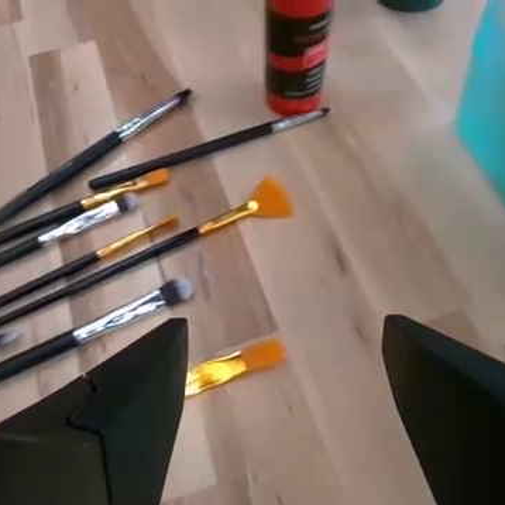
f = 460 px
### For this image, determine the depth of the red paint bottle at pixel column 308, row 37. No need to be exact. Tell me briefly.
It's roughly 22 centimetres from the lens.

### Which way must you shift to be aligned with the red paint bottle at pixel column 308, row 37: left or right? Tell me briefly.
The red paint bottle at pixel column 308, row 37? right.

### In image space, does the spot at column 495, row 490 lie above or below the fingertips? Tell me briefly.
The spot at column 495, row 490 appears below the fingertips in the photo.

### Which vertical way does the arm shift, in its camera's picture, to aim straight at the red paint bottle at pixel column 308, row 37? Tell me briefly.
The answer is up.

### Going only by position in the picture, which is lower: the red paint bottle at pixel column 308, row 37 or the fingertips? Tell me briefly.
The fingertips are lower in the picture.

